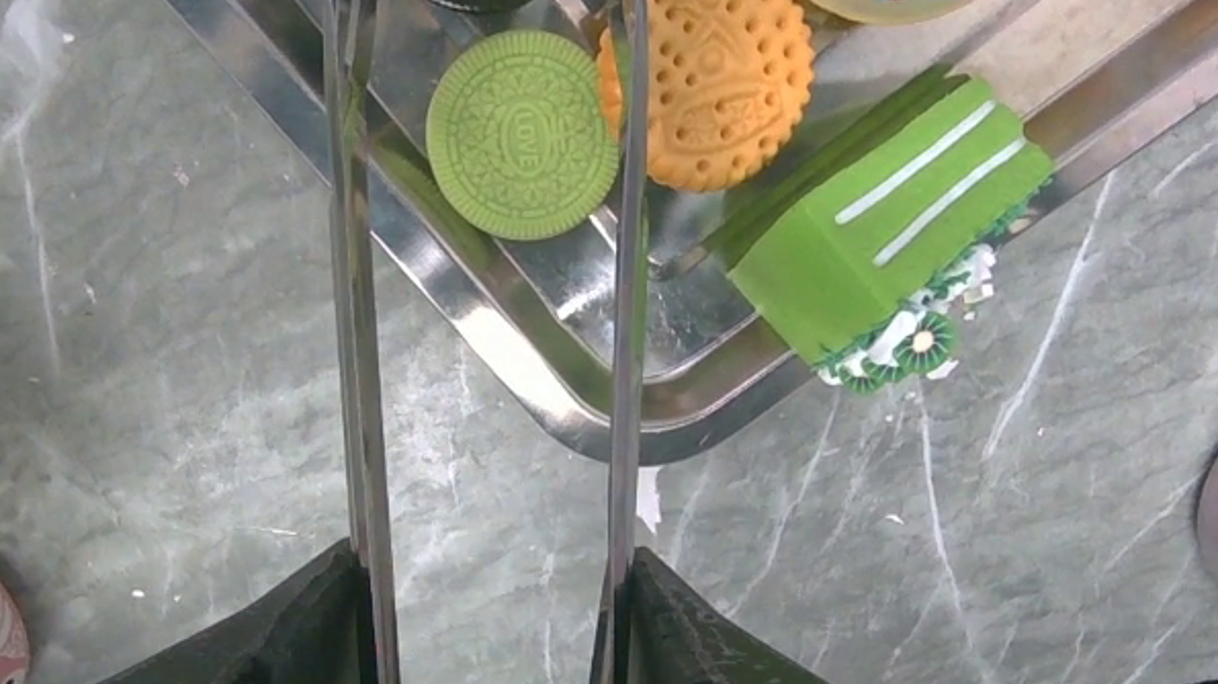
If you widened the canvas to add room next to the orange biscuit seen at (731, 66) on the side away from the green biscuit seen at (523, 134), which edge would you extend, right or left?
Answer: Right.
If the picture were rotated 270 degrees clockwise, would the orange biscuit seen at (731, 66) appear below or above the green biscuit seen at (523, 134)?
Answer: Above.
